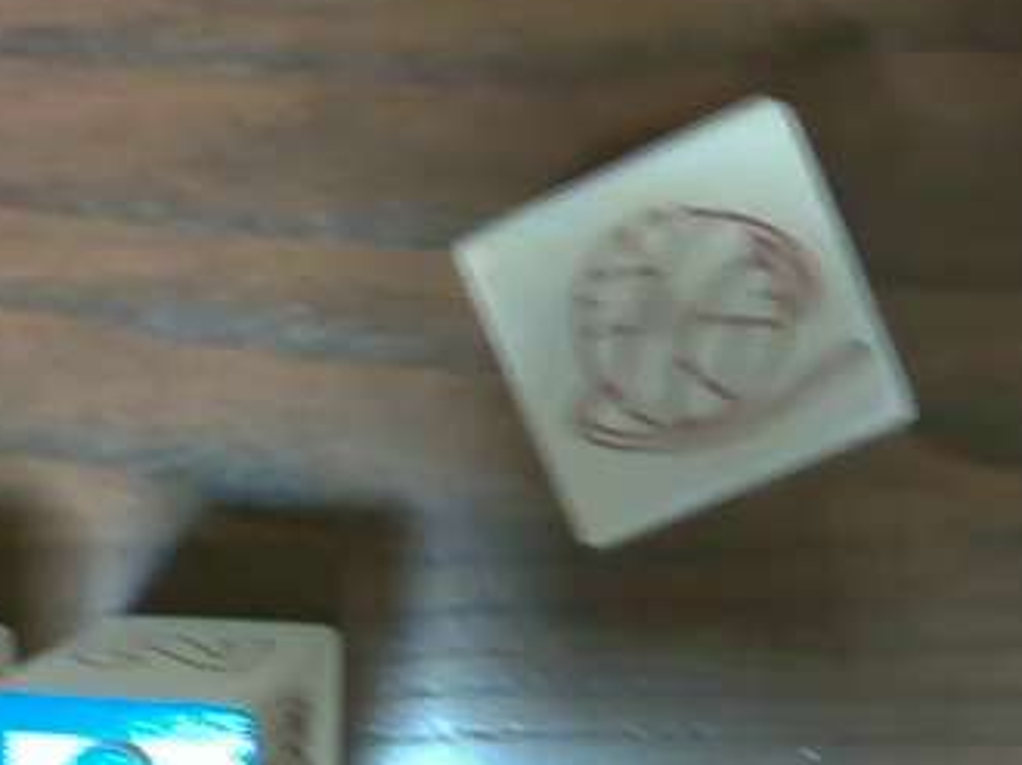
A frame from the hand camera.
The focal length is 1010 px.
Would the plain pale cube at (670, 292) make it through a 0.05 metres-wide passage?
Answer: Yes
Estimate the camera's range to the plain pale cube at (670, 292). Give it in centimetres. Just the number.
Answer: 8
